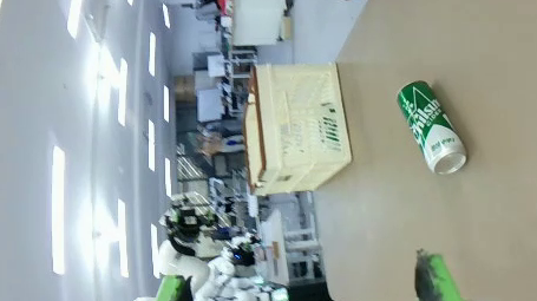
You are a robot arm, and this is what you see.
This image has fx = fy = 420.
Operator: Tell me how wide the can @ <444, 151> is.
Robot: 5.0 cm
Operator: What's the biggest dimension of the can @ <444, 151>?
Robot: 13.7 cm
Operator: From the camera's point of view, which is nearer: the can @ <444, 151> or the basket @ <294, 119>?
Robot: The can
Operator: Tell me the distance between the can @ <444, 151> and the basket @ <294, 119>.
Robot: 49.5 cm
